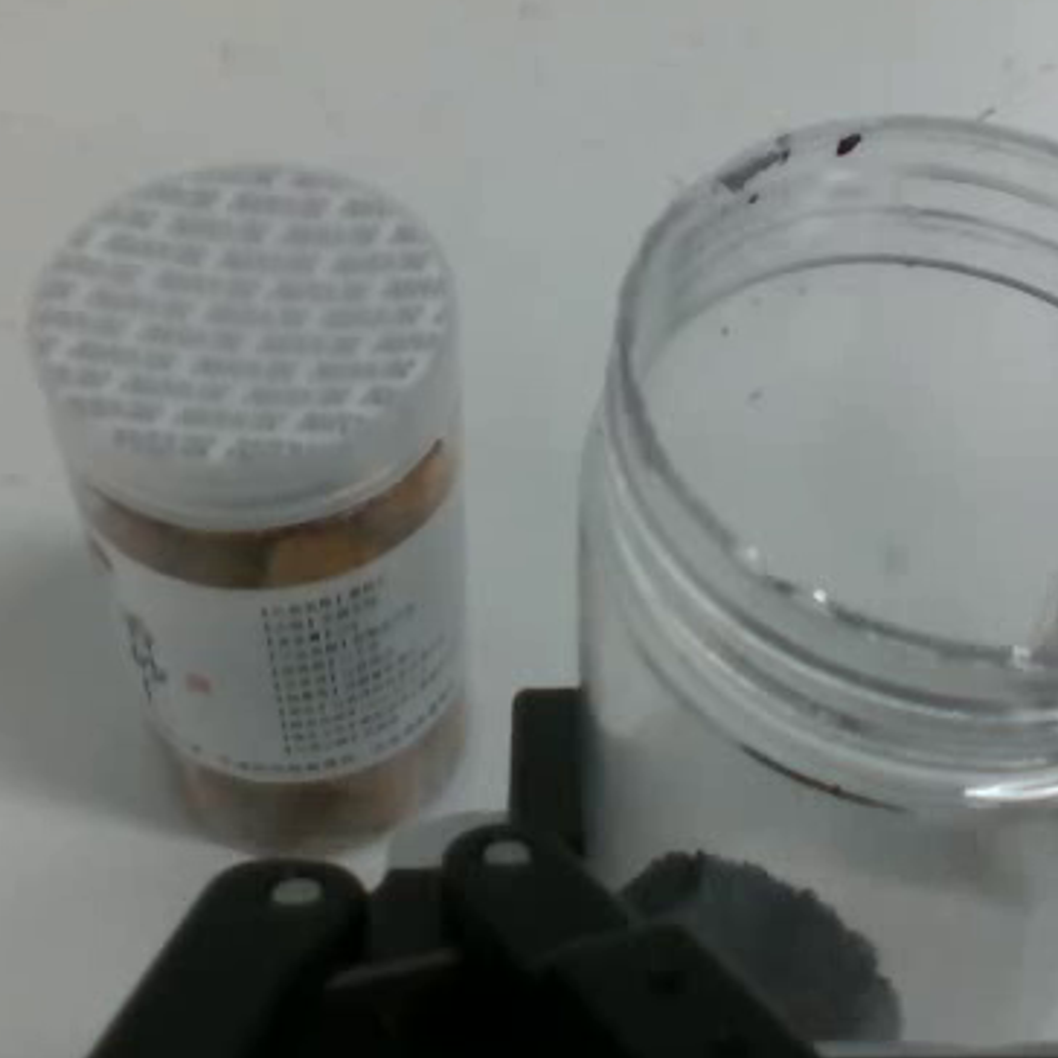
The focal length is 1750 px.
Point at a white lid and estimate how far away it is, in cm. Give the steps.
Position in the image: (245, 326)
Endpoints: (33, 347), (451, 347)
Size in the image = 451 - 33 = 418 px
Physical size ≈ 6.1 cm
Distance = focal length × physical size / size in the image = 1750 × 6.1 / 418 = 25.5 cm
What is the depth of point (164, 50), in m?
0.487
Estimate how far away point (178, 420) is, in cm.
25.2
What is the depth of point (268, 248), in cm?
27.3
